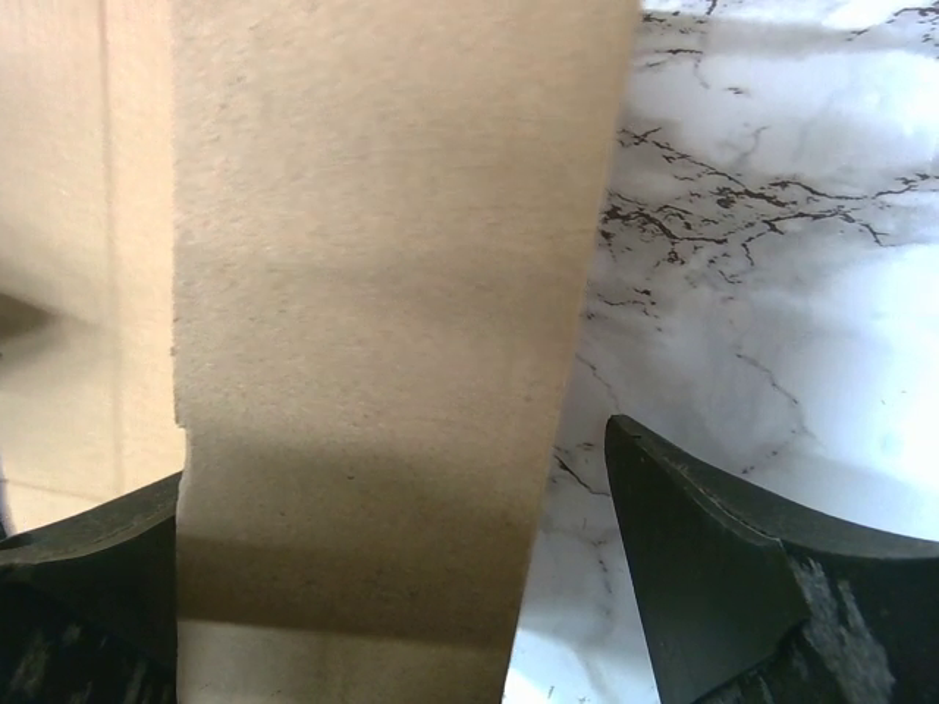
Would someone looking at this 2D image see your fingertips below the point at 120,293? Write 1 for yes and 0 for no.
1
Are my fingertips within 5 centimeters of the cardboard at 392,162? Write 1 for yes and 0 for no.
0
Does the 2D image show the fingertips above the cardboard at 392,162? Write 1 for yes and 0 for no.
0
